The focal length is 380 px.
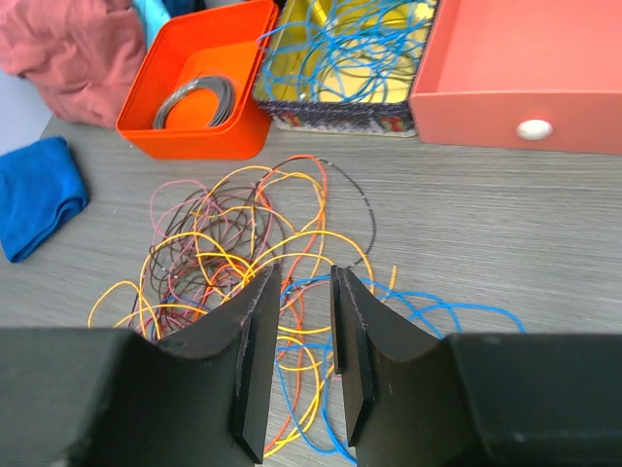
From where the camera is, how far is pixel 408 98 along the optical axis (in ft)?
1.02

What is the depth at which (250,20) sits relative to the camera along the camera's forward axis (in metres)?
0.47

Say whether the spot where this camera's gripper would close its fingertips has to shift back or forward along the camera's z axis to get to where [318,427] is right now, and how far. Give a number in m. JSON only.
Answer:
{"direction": "forward", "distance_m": 0.149}

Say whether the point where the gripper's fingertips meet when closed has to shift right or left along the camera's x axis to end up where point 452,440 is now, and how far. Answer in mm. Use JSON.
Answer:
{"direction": "right", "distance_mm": 16}

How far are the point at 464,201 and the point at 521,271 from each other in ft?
0.24

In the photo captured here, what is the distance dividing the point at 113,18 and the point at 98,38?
33mm

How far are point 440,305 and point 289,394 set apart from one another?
14.4cm

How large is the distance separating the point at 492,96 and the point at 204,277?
0.31m

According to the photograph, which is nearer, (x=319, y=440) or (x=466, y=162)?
(x=319, y=440)

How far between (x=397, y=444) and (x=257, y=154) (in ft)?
1.32

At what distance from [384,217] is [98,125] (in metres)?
0.49

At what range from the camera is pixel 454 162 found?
337 mm

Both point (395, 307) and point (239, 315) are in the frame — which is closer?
point (239, 315)

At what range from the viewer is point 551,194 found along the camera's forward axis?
0.30 meters

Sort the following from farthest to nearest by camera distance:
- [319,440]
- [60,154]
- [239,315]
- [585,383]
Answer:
[60,154] > [319,440] > [239,315] > [585,383]

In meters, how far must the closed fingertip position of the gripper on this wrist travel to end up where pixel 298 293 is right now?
0.20

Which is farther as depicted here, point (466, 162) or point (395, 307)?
point (466, 162)

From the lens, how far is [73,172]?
528 millimetres

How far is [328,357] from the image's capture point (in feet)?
1.03

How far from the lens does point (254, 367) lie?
85mm

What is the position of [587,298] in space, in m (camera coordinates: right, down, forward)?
(0.191, 0.045, 0.262)

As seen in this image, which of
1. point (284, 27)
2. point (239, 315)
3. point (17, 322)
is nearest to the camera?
point (239, 315)

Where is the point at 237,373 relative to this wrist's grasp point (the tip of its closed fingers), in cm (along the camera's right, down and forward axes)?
(-1.1, 0.7, -8.0)

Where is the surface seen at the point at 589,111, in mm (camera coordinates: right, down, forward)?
(188, -83, 256)

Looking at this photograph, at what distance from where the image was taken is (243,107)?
0.39 m

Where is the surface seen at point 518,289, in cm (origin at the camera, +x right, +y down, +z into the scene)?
(15.3, 4.2, 28.0)

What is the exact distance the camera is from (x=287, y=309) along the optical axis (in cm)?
34.5
